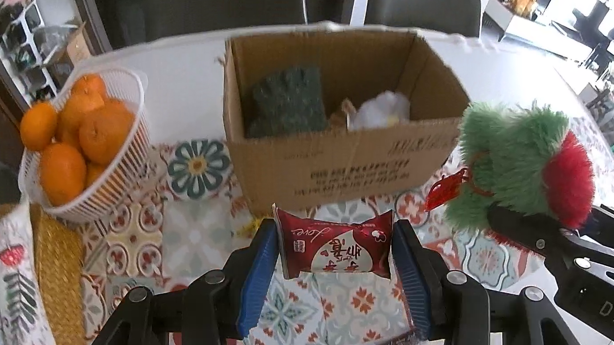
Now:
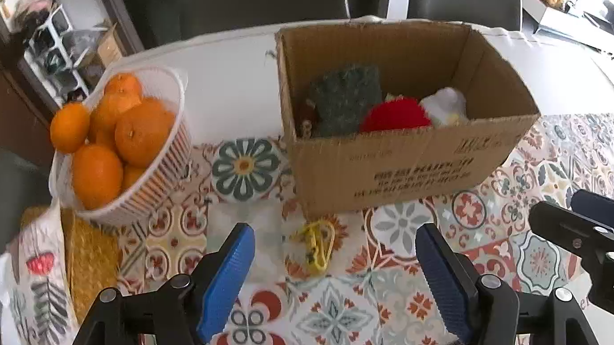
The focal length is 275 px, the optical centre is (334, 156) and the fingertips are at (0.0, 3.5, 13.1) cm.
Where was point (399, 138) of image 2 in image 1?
[328, 139]
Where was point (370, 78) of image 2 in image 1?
[313, 81]
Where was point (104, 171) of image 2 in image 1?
[69, 168]
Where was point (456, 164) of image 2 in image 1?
[392, 165]
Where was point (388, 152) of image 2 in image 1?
[319, 153]
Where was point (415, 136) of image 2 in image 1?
[344, 137]
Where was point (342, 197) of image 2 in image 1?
[283, 195]
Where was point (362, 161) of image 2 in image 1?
[296, 161]
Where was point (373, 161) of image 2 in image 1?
[306, 161]
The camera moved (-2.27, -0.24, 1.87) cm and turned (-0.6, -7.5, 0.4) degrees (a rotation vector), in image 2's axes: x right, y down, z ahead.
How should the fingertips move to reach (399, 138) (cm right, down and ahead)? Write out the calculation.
Same point in image 1: (328, 139)
Lens distortion: small
Corrected for the turn = (328, 139) rotated by (0.6, 7.5, -0.4) degrees = (364, 136)
Shift in x = 364 - 399 = -35 px
Pixels from centre = 364 - 334 = 30 px
Depth = (focal length · move right - pixels from centre · move ahead) / shift = (275 · (-2.27) - 30 · 1.87) / (-35) = (-624.25 - 56.1) / (-35) = -680.35 / (-35) = 19.4 cm
Right of the camera = (x - centre x) · depth / focal length = (399 - 334) · 19.4 / 275 = 4.6 cm
Down from the camera = (y - centre y) · depth / focal length = (138 - 156) · 19.4 / 275 = -1.3 cm
Offset = (right, down, depth) - fingertips = (4.6, -1.3, 19.4) - (0.0, 3.5, 13.1) = (4.6, -4.8, 6.3) cm
Would closing now pinch that exact spot? no
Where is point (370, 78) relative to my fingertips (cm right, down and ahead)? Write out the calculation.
Same point in image 1: (313, 81)
Lens distortion: too large to triangulate
Depth by eye ≈ 29.7 cm
Right of the camera ≈ 3.9 cm
Down from the camera ≈ -8.8 cm
Offset = (right, down, depth) - fingertips = (3.9, -8.8, 29.7) - (0.0, 3.5, 13.1) = (3.9, -12.3, 16.6) cm
Would closing now pinch that exact spot? no
